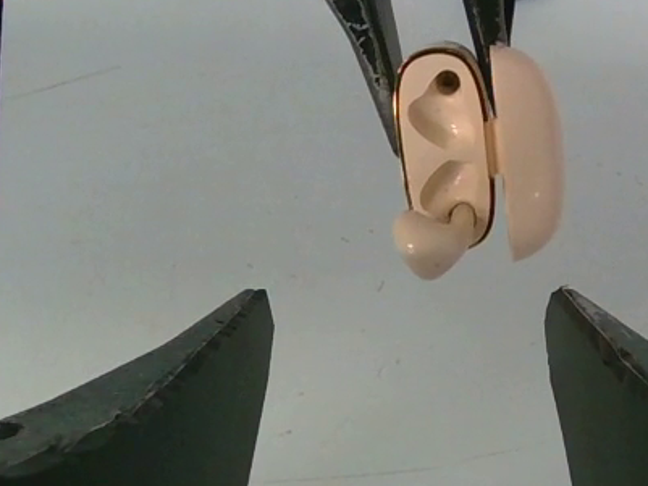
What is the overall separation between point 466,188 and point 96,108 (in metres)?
0.341

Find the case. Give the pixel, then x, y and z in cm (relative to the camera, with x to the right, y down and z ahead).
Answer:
(445, 149), at (3.1, -2.4, 17.3)

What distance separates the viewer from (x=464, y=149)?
0.560 ft

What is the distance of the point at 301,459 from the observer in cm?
44.8

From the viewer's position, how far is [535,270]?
44.9 centimetres

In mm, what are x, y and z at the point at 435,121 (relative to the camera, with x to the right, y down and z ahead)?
(28, -30, 172)

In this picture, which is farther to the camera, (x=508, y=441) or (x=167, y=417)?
(x=508, y=441)

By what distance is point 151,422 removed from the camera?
8.5 cm

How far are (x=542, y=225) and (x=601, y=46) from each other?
35.1cm

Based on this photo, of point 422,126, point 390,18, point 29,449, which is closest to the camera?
point 29,449

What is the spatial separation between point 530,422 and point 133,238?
11.08 inches

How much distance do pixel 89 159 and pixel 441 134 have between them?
1.094 feet

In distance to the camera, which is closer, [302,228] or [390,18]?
[390,18]

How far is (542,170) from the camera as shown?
154mm

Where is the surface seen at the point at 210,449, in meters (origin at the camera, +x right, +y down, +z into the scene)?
(-0.017, 0.031, 0.109)

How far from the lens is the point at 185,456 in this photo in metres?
0.096

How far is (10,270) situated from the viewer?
453 millimetres

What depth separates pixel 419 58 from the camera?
0.554 feet
